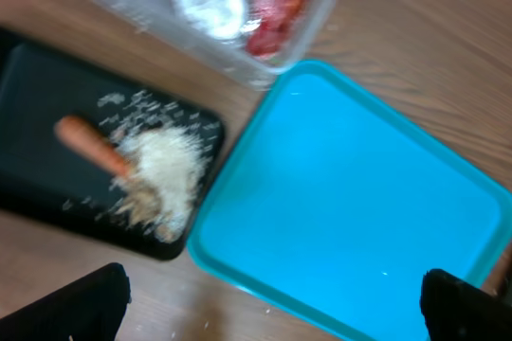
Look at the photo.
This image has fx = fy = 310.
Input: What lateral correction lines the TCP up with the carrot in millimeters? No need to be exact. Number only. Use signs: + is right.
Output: -217
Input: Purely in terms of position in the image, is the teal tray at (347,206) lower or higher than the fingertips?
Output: higher
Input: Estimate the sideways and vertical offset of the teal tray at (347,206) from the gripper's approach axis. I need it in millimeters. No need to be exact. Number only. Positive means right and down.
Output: [+98, +157]
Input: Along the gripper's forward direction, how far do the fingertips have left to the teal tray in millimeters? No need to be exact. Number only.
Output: 286
